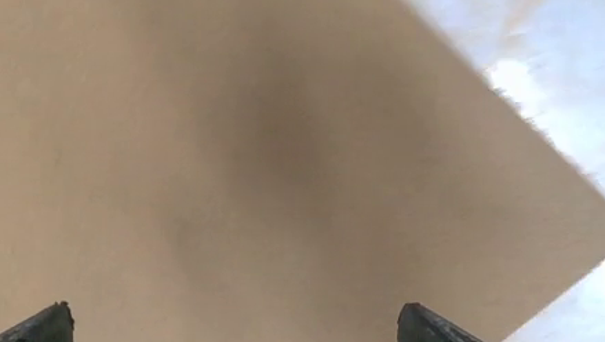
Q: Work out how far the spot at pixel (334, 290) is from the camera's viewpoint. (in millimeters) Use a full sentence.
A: Measured from the camera, the spot at pixel (334, 290) is 192 millimeters away.
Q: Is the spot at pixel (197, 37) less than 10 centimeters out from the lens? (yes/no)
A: no
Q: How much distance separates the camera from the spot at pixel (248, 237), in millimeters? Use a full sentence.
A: The z-distance from the camera to the spot at pixel (248, 237) is 195 millimeters.
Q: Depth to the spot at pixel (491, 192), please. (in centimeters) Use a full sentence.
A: The spot at pixel (491, 192) lies at roughly 18.1 centimeters from the camera.
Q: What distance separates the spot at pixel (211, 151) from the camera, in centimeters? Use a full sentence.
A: The range from the camera to the spot at pixel (211, 151) is 19.4 centimeters.
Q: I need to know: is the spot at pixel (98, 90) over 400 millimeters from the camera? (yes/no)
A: no
